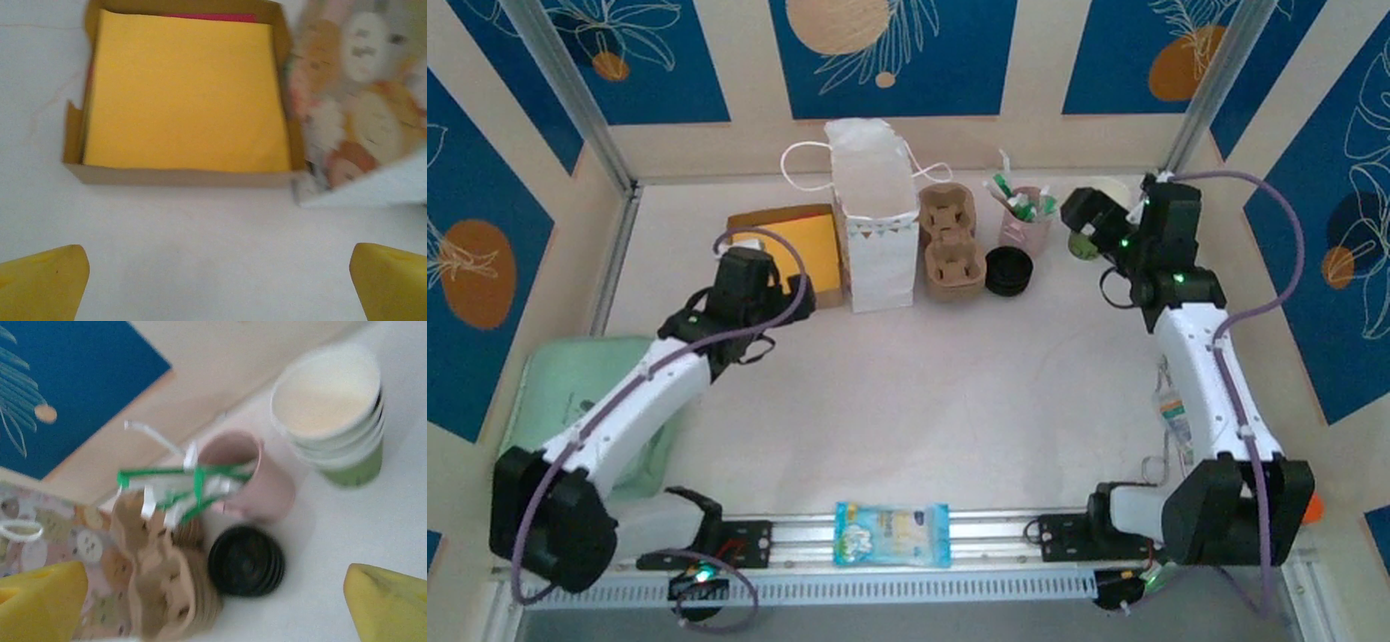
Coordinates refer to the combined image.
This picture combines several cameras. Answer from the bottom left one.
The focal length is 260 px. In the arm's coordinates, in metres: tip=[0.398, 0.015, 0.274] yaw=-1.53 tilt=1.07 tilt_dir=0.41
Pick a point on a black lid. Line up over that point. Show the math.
Black lid: at (246, 560)
Spot straight below the gripper: (348, 606)
Offset right in the picture ≈ -0.104 m
Offset up in the picture ≈ 0.056 m
Picture right, in the arm's axes = (cos(yaw), sin(yaw)) = (cos(-1.53), sin(-1.53)) = (0.041, -0.999)
Picture up, in the arm's axes = (-sin(yaw), cos(yaw)) = (0.999, 0.041)
Move = offset right × picture right + offset up × picture up = -0.104 × (0.041, -0.999) + 0.056 × (0.999, 0.041) = (0.052, 0.106) m
Target = tip + move = (0.398, 0.015) + (0.052, 0.106) = (0.450, 0.121) m
Length of the move = √(0.052² + 0.106²) = 0.118 m
Lined up already (within 0.02 m)? 0.118 ≥ 0.02, so no
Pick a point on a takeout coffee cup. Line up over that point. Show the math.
Takeout coffee cup: at (330, 414)
Spot straight below the gripper: (348, 606)
Offset right in the picture ≈ 0.042 m, ignoring height (the point only appears left of the landing spot because of the viewpoint)
Offset up in the picture ≈ 0.142 m
Picture right, in the arm's axes = (cos(yaw), sin(yaw)) = (cos(-1.53), sin(-1.53)) = (0.041, -0.999)
Picture up, in the arm's axes = (-sin(yaw), cos(yaw)) = (0.999, 0.041)
Move = offset right × picture right + offset up × picture up = 0.042 × (0.041, -0.999) + 0.142 × (0.999, 0.041) = (0.144, -0.036) m
Target = tip + move = (0.398, 0.015) + (0.144, -0.036) = (0.542, -0.021) m
Length of the move = √(0.144² + (-0.036)²) = 0.148 m
Lined up already (within 0.02 m)? 0.148 ≥ 0.02, so no
